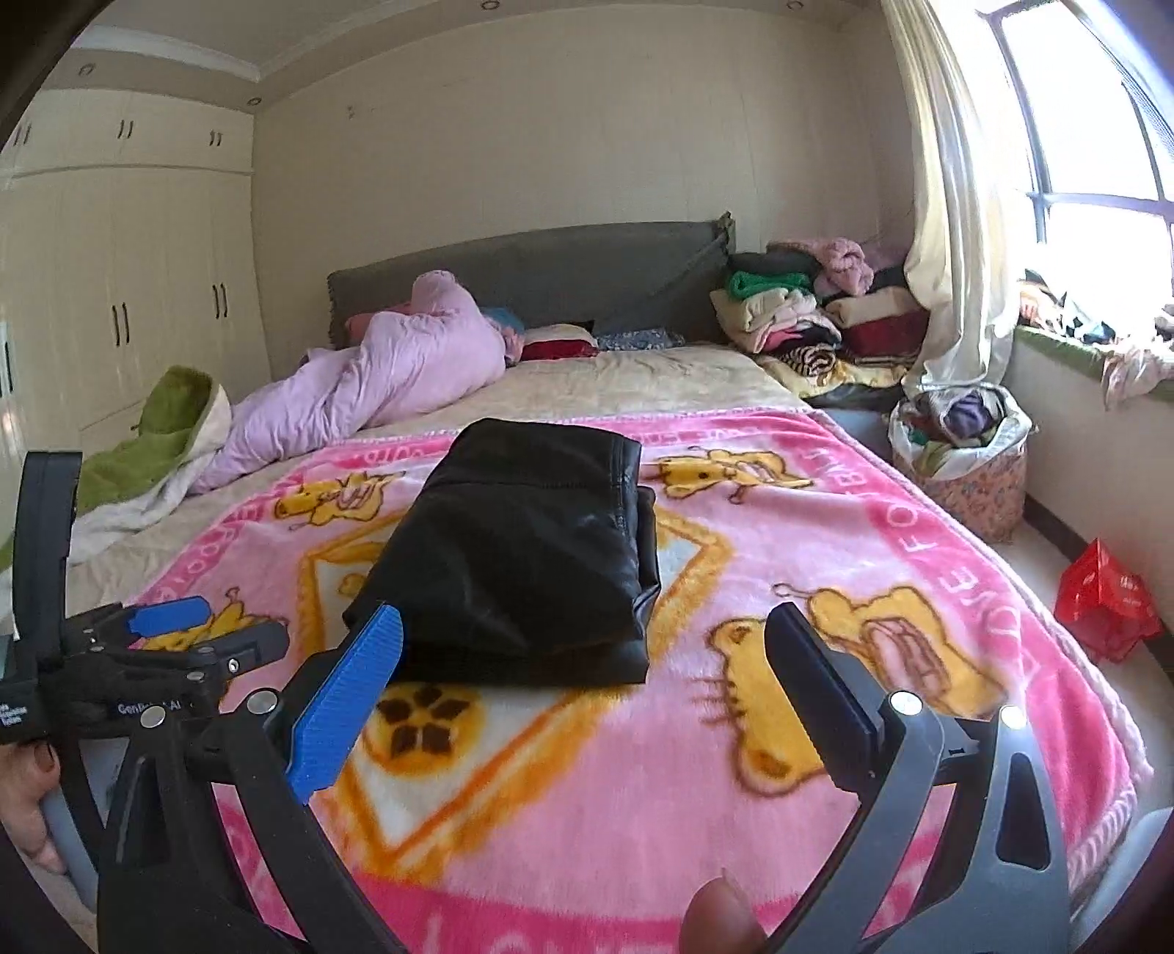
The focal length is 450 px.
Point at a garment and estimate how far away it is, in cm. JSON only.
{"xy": [519, 571], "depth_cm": 28.4}
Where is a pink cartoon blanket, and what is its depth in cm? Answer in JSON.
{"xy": [495, 820], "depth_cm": 19.2}
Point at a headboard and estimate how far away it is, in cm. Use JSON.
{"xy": [629, 276], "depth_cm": 197.8}
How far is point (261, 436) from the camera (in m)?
0.855
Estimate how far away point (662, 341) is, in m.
1.898
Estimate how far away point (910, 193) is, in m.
1.417
